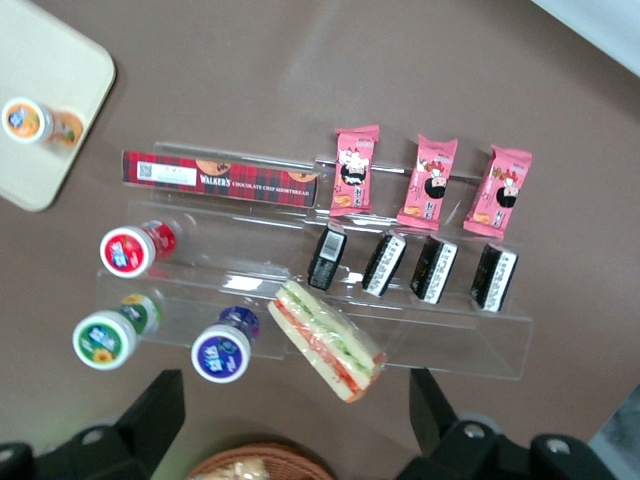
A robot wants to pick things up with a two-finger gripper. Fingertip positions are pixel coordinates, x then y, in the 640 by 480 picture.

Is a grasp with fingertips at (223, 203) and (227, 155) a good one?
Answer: Yes

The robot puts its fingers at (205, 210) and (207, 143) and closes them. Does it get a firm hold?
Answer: Yes

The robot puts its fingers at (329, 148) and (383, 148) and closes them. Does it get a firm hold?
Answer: Yes

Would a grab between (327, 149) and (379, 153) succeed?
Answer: Yes

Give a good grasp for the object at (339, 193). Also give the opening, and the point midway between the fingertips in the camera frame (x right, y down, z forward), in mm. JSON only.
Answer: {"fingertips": [[328, 148], [376, 189]], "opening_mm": 88, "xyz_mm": [40, -99, 537]}

